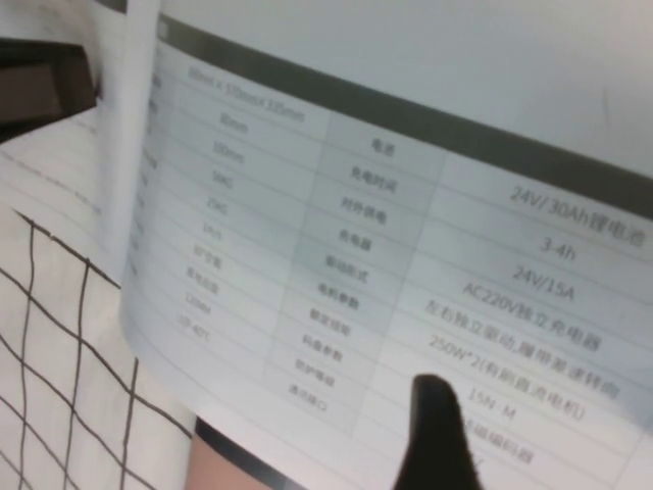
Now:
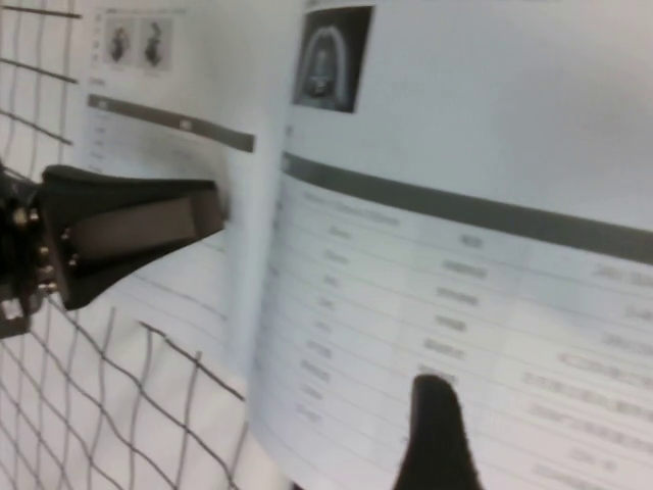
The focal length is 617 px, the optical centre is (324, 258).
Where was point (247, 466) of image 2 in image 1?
[141, 375]
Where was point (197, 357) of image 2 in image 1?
[85, 259]
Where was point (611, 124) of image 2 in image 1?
out of view
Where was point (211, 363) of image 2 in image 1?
[101, 265]
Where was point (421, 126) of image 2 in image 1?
out of view
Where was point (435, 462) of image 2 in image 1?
on the gripper
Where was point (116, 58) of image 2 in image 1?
out of view
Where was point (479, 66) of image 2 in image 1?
out of view
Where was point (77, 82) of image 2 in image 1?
out of view
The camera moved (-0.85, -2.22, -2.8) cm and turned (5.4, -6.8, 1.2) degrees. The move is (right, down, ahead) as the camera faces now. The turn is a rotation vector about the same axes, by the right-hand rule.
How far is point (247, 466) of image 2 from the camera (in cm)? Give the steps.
Same point in image 1: (141, 375)
Lens distortion: small
Corrected for the turn = (141, 375) rotated by (-5.4, 6.8, -1.2) degrees = (218, 436)
Shift in y = 436 - 466 = -30 px
Pixels from centre = 436 - 258 = 178 px
Depth = (focal length * move down - pixels from centre * move ahead) / shift = (617 * (-2.22) - 178 * (-2.8)) / (-30) = (-1369.74 - (-498.4)) / (-30) = -871.34 / (-30) = 29.0 cm
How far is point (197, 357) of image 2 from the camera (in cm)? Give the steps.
Same point in image 1: (85, 259)
Lens distortion: small
Corrected for the turn = (85, 259) rotated by (-5.4, 6.8, -1.2) degrees = (166, 320)
Shift in y = 320 - 357 = -37 px
Pixels from centre = 320 - 258 = 62 px
Depth = (focal length * move down - pixels from centre * move ahead) / shift = (617 * (-2.22) - 62 * (-2.8)) / (-37) = (-1369.74 - (-173.6)) / (-37) = -1196.14 / (-37) = 32.3 cm
